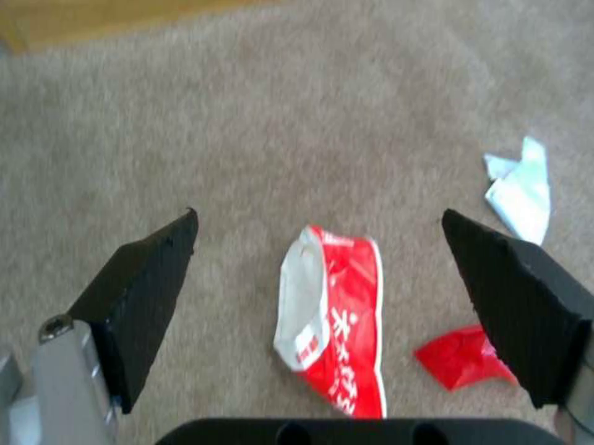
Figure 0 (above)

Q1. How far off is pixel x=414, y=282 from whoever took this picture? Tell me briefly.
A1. 0.355 metres from the camera.

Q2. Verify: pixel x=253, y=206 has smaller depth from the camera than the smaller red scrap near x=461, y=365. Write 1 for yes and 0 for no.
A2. 0

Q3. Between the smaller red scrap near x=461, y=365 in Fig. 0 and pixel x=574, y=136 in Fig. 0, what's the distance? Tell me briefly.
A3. About 0.464 metres.

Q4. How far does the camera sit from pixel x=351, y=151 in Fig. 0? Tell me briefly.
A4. 0.419 metres from the camera.

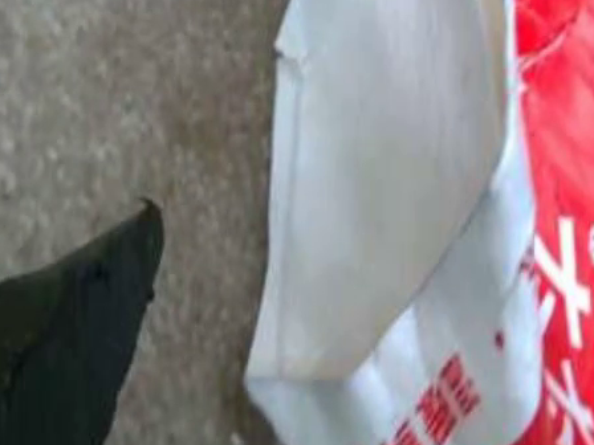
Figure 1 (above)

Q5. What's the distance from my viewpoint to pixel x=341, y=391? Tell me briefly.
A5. 0.100 metres or so.

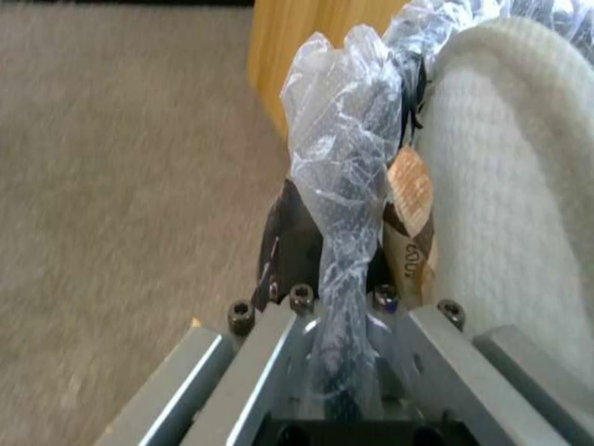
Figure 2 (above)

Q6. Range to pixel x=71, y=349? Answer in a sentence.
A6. Its depth is about 0.339 metres.

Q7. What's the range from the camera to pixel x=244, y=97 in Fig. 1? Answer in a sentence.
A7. Its depth is about 0.163 metres.

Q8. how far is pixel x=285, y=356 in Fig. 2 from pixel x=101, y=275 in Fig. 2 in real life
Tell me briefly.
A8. About 0.392 metres, straight-line.

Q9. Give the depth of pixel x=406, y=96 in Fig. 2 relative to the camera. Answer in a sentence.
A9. It's roughly 0.126 metres from the lens.

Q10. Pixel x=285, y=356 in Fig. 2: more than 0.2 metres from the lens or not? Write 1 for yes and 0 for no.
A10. 0

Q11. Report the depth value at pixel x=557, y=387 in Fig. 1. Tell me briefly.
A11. Roughly 0.122 metres from the viewpoint.

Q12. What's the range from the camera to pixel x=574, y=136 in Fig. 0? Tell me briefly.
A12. About 0.532 metres.

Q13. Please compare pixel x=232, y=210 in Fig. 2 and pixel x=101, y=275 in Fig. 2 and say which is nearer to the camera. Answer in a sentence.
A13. Pixel x=101, y=275 in Fig. 2 is the nearer one.

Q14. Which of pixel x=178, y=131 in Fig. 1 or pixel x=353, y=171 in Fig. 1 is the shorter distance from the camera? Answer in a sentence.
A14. It looks like pixel x=353, y=171 in Fig. 1 is nearer.

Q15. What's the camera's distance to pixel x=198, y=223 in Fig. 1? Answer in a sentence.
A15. It's 0.154 metres away.

